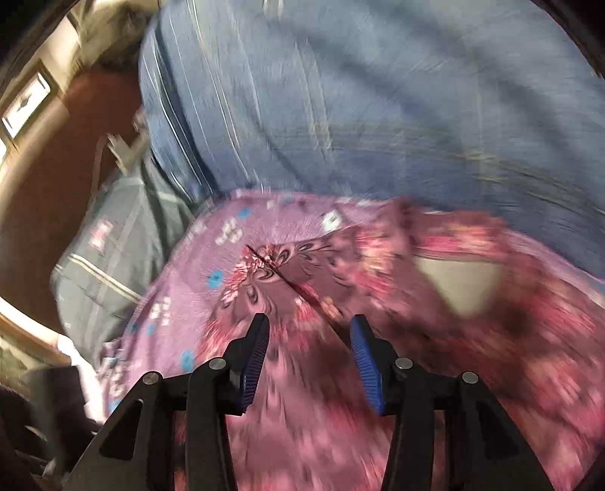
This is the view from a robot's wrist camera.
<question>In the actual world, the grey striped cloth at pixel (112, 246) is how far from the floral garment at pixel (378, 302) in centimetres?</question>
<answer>45.1 centimeters</answer>
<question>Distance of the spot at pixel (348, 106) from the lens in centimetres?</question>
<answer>19.4 centimeters</answer>
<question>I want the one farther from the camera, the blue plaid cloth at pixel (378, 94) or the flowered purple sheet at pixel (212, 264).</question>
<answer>the flowered purple sheet</answer>
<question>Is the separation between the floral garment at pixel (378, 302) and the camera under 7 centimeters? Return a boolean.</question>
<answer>false</answer>
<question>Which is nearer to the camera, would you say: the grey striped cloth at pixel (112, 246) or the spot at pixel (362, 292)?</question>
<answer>the spot at pixel (362, 292)</answer>
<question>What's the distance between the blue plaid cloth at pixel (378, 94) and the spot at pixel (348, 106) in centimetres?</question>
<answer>3.5 centimeters</answer>
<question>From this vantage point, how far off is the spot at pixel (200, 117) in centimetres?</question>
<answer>32.3 centimeters</answer>
